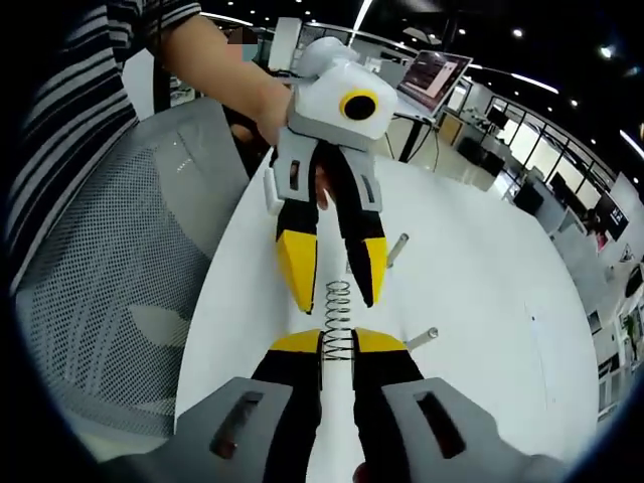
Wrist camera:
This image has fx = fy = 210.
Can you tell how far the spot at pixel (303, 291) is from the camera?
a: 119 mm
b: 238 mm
a
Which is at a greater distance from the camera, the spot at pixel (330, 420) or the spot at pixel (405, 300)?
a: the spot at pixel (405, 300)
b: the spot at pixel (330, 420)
a
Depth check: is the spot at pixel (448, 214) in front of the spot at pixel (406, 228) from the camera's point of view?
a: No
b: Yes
a
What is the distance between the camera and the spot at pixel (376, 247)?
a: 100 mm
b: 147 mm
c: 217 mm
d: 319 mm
b
